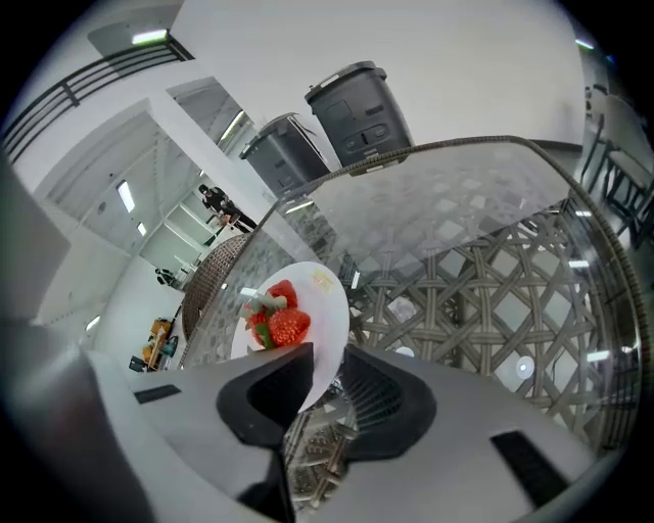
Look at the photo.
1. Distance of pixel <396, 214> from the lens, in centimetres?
16.7 centimetres
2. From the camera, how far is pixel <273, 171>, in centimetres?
121.3 centimetres
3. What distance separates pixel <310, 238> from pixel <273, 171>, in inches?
52.9 inches
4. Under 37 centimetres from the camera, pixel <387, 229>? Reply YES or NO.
YES
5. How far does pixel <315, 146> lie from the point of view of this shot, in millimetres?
1226 millimetres
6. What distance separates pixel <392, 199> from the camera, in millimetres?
184 millimetres
